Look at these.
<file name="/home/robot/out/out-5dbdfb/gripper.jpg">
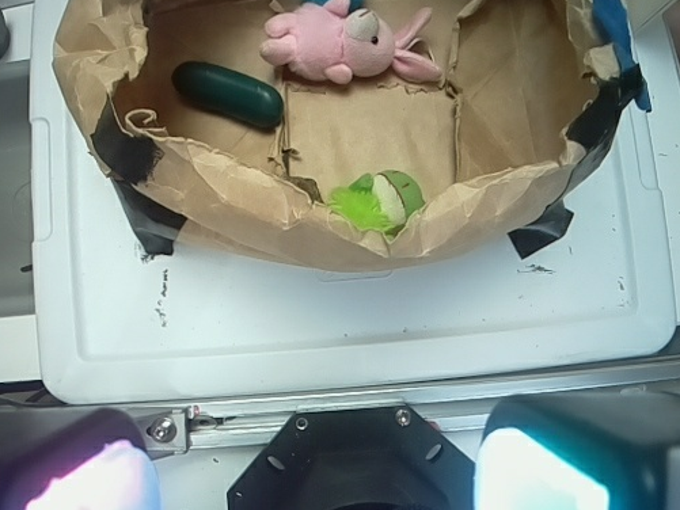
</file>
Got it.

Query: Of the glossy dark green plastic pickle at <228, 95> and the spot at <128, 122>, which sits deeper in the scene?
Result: The glossy dark green plastic pickle at <228, 95>.
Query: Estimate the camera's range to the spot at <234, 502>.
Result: 25.0 cm.
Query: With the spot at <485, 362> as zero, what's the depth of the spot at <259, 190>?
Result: -12.3 cm.
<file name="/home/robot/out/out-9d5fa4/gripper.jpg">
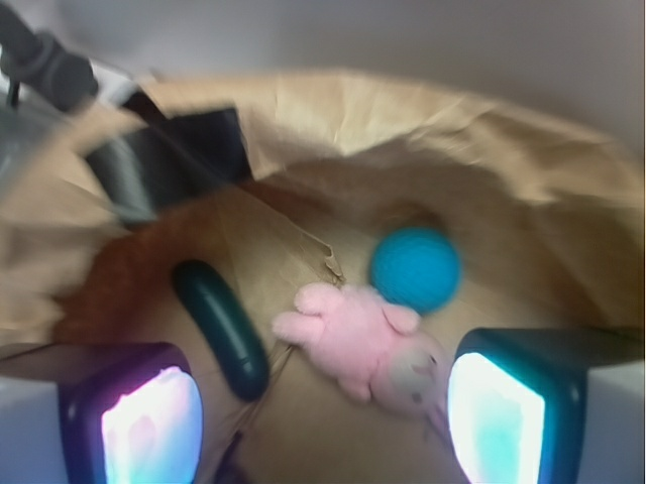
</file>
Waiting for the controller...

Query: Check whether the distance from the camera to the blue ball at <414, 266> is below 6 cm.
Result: No.
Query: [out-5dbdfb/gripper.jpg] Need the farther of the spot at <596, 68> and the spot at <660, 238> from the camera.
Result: The spot at <660, 238>.
